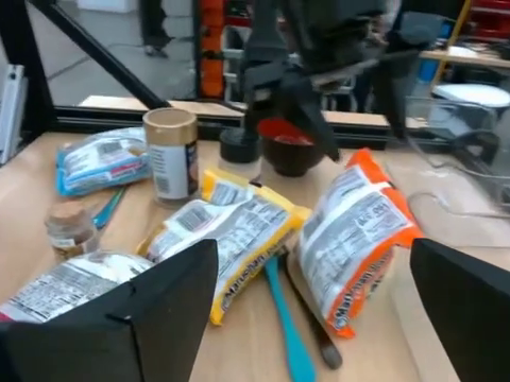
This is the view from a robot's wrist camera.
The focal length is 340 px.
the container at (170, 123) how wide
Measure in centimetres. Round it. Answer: ~5 cm
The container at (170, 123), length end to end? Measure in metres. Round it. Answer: ~0.11 m
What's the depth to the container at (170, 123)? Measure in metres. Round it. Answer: ~0.37 m
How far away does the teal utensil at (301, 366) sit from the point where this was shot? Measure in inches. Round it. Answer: ~11 in
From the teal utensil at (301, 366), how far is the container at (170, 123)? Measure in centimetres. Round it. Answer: ~27 cm
